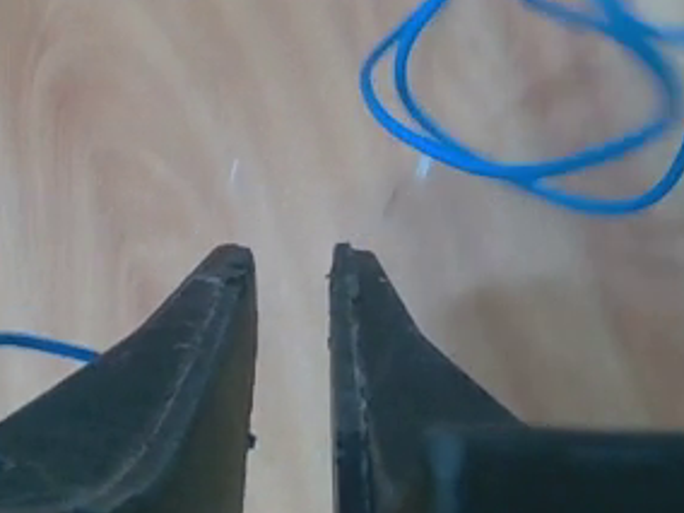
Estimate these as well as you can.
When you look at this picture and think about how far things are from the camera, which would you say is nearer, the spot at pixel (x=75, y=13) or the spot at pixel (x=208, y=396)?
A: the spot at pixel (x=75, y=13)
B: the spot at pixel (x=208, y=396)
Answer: B
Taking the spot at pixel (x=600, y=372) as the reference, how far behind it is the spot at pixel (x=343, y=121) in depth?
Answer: 2.5 cm
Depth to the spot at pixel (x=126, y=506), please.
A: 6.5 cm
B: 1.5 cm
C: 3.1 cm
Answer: A
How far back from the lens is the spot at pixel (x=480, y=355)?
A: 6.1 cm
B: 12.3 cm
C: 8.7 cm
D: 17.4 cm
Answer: D
